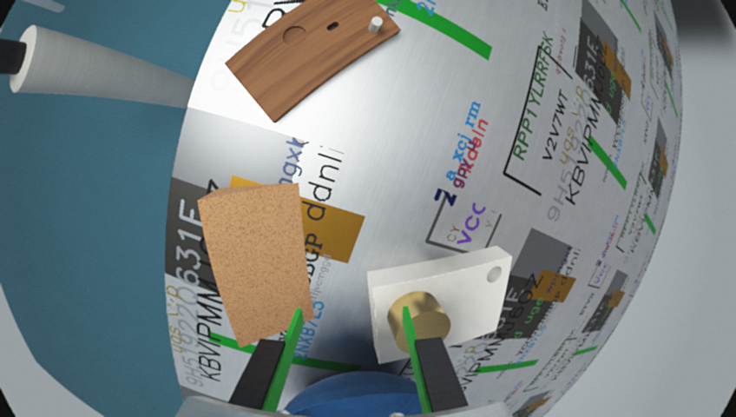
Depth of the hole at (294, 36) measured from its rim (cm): 0.3 centimeters
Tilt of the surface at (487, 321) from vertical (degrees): 90°
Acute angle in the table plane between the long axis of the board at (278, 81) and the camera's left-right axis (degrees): 38°
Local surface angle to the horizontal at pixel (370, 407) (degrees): 0°
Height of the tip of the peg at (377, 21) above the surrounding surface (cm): 1.3 centimeters
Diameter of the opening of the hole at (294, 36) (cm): 1.7 centimeters
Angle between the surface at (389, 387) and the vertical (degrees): 10°
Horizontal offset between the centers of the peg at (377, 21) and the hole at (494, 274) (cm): 22.3 centimeters
